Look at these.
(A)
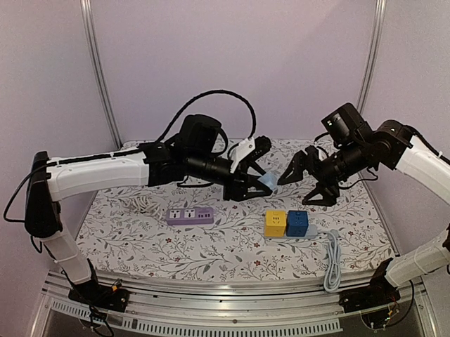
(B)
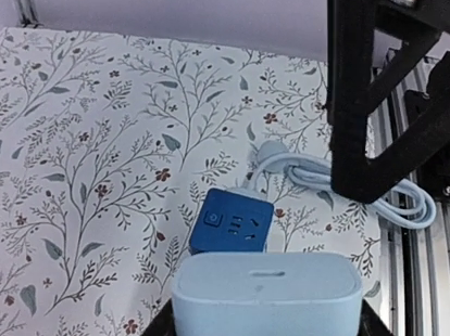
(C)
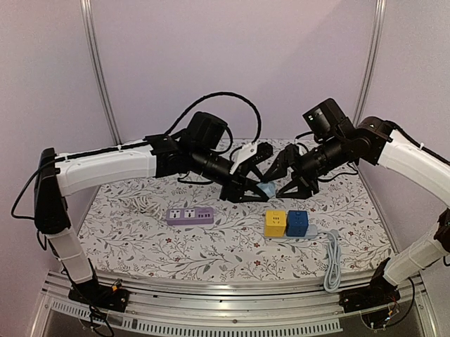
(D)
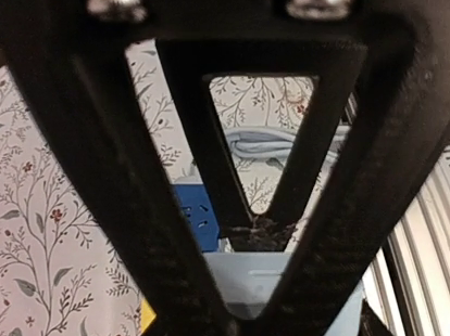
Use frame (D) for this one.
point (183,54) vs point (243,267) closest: point (243,267)
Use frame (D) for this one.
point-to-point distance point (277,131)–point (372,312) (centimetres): 37
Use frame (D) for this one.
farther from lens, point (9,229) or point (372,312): point (9,229)
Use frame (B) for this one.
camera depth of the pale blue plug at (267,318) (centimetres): 7
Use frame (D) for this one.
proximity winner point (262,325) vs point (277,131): point (262,325)
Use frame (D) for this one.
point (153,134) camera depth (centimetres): 46
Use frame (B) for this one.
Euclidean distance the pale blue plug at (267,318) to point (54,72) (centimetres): 58
